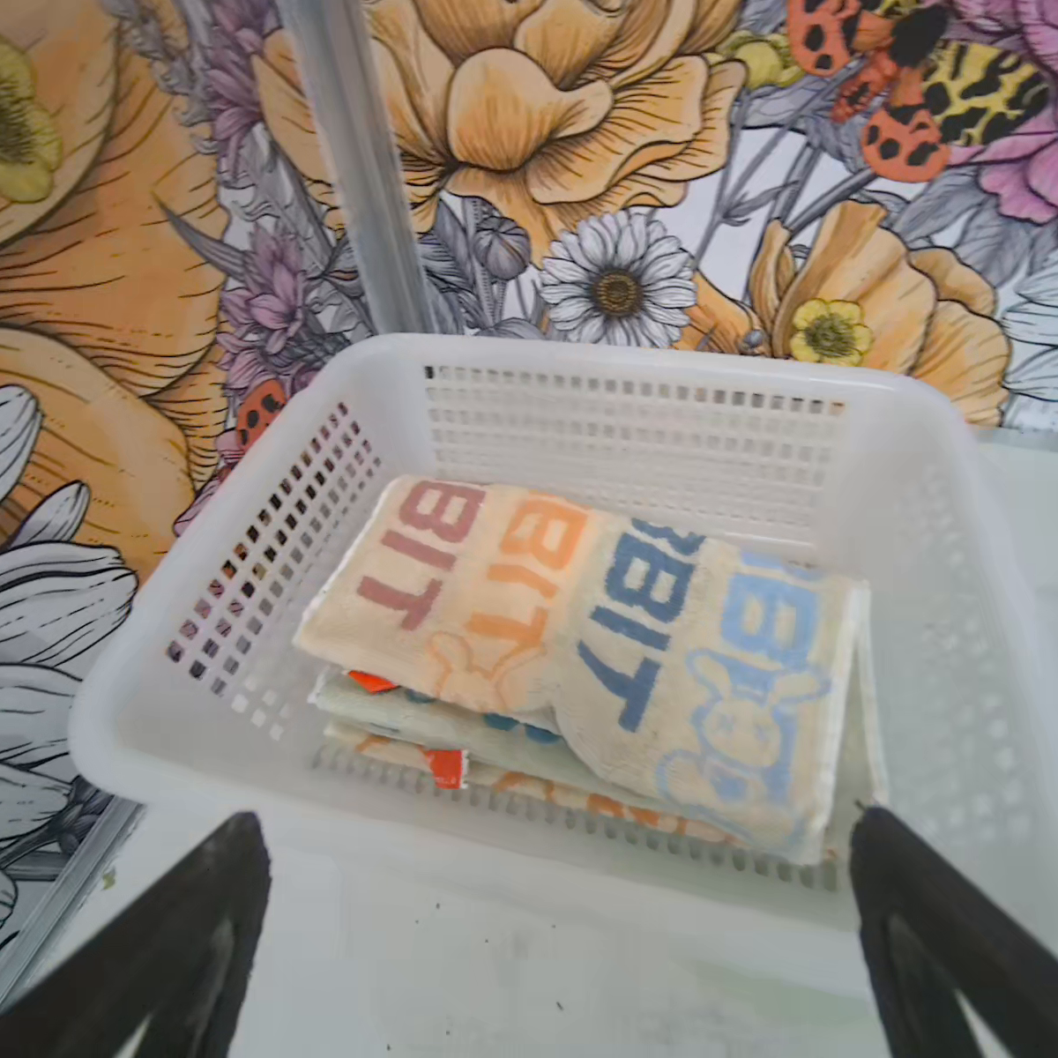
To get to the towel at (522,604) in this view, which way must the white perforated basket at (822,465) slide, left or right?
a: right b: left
b: left
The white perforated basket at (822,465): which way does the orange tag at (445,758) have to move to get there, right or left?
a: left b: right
b: right
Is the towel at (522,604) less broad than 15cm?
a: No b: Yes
b: Yes
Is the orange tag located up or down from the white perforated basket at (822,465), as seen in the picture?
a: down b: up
a: down
